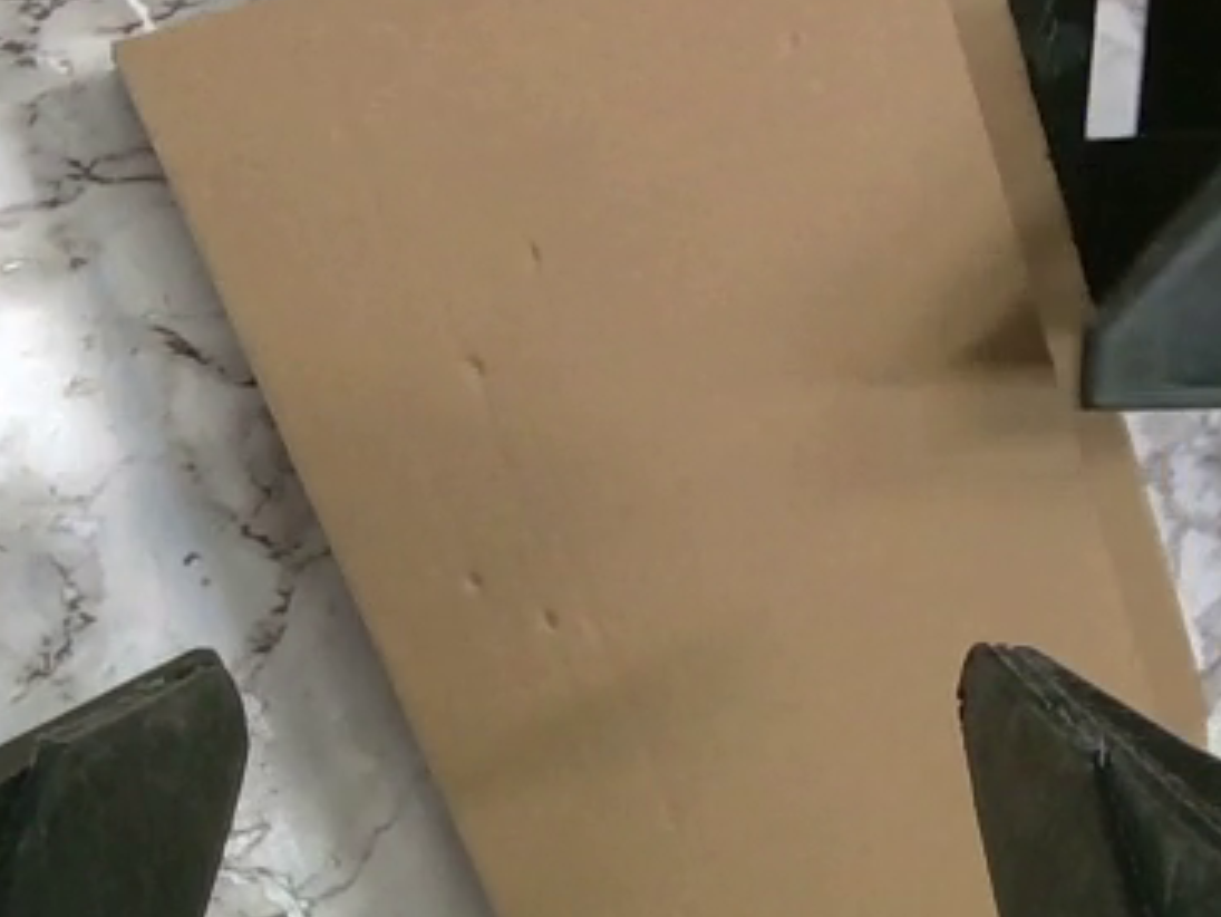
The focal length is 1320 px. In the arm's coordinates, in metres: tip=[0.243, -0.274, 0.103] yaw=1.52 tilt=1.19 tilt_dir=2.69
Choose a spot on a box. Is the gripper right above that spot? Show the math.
Box: at (603, 225)
Where the gripper would land: (221, 688)
Offset right in the picture ≈ 0.035 m
Offset up in the picture ≈ 0.074 m
Picture right, in the arm's axes = (cos(yaw), sin(yaw)) = (cos(1.52), sin(1.52)) = (0.051, 0.999)
Picture up, in the arm's axes = (-sin(yaw), cos(yaw)) = (-0.999, 0.051)
Move = offset right · picture right + offset up · picture up = 0.035 · (0.051, 0.999) + 0.074 · (-0.999, 0.051) = (-0.072, 0.039) m
Target = tip + move = (0.243, -0.274) + (-0.072, 0.039) = (0.171, -0.235) m
Length of the move = √((-0.072)² + 0.039²) = 0.082 m
Lined up (within 0.02 m)? 0.082 ≥ 0.02, so no
